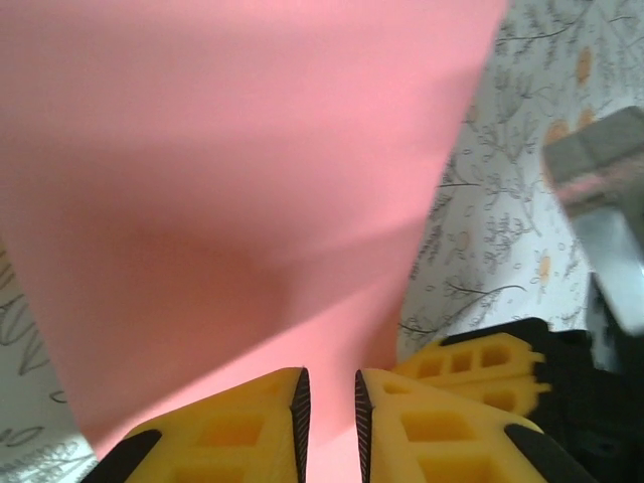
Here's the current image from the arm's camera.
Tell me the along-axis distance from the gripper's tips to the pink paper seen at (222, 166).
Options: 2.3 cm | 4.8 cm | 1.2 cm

2.3 cm

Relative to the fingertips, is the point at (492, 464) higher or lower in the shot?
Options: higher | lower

lower

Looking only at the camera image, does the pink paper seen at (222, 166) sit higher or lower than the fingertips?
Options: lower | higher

higher

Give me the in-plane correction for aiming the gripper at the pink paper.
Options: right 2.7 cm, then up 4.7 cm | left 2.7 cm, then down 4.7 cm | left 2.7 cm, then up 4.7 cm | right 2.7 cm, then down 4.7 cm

left 2.7 cm, then up 4.7 cm

